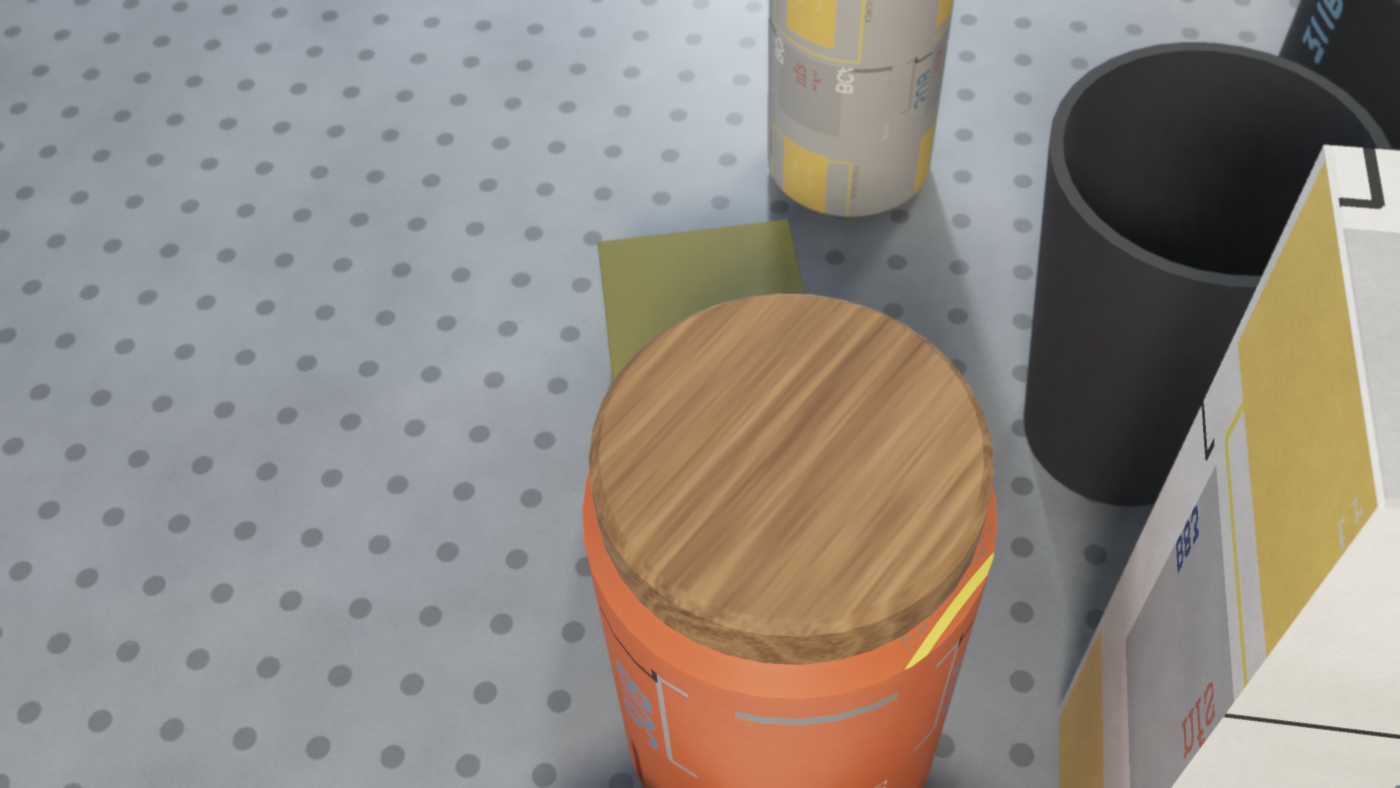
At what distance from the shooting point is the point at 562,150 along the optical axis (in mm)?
461

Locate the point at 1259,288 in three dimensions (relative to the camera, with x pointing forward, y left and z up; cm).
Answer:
(20.5, -8.4, 1.6)

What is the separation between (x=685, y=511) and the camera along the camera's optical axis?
22.8 cm

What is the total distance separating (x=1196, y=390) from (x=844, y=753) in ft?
0.42

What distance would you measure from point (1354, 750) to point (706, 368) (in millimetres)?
119

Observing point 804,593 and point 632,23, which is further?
point 632,23

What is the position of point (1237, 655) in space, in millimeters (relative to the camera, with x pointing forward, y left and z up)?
(197, -77, -38)

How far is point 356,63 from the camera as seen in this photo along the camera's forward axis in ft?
1.60

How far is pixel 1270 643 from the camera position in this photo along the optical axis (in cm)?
18.3

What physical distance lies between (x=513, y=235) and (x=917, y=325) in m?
0.13

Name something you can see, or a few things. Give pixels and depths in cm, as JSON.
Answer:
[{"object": "jar", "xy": [788, 545], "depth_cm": 22.4}]

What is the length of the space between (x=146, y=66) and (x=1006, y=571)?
0.35m

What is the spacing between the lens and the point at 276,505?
0.39 m

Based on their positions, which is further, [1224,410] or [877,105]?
[877,105]

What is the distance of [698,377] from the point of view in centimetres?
24.4

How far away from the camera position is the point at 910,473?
9.10 inches

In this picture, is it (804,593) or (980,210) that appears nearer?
(804,593)

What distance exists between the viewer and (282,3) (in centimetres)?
51.0
